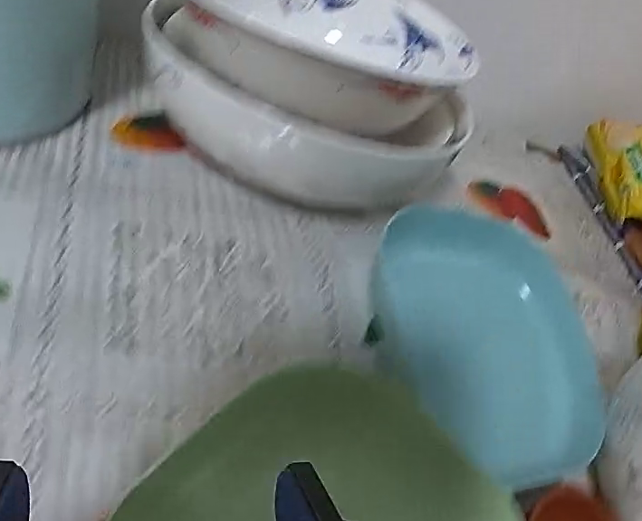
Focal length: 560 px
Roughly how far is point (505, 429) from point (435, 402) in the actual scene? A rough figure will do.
About 4 cm.
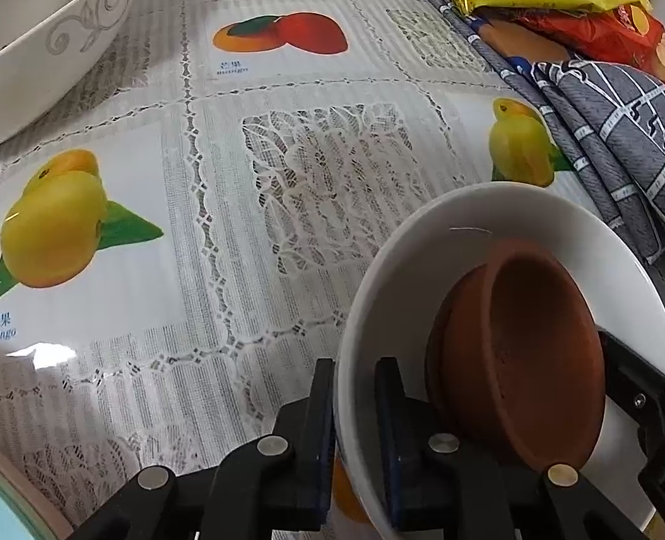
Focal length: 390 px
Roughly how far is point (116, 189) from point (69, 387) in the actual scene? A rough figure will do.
About 8 cm.
